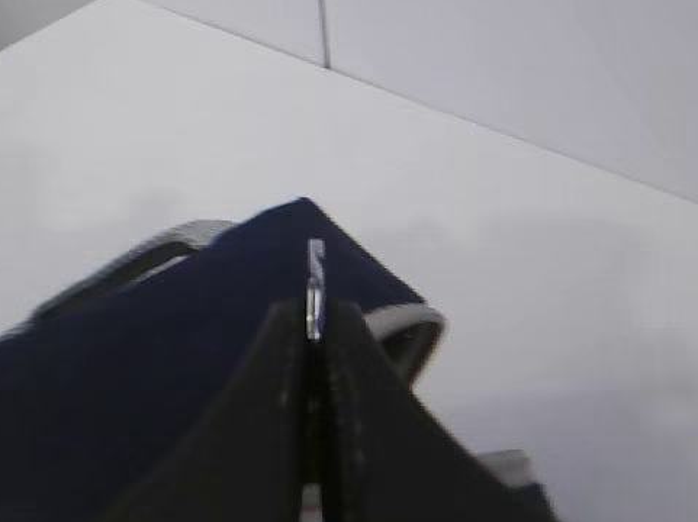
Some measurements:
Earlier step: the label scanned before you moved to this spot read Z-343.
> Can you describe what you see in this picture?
A dark navy fabric item with grey straps, which looks like a bag, lies on a white surface behind a dark, blurry gripper.
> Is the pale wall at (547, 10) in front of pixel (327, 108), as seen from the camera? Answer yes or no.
Yes.
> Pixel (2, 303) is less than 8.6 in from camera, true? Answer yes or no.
No.
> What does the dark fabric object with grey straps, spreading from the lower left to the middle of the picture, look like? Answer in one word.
Bag
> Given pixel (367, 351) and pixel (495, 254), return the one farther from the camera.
Pixel (495, 254).
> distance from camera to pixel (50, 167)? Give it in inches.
22.5 in.
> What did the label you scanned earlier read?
It read Z-343.
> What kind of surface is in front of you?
It is a plain, smooth white surface.
